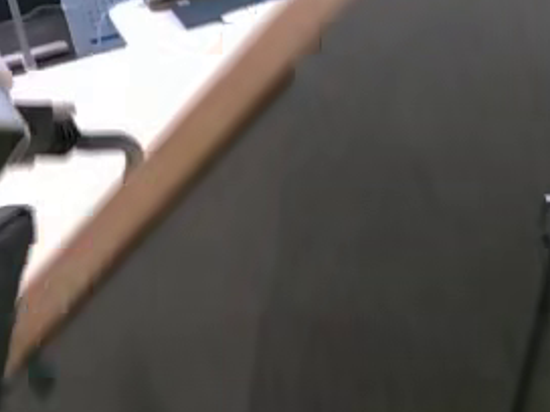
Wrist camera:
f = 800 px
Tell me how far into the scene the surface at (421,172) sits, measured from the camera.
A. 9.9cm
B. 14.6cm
B
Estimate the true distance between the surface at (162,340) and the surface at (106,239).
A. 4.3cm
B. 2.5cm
B
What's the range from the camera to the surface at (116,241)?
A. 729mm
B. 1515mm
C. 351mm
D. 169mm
D
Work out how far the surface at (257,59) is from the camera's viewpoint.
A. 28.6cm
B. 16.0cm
B
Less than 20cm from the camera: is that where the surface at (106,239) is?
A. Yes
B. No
A
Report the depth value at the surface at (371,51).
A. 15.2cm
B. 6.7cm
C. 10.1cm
A
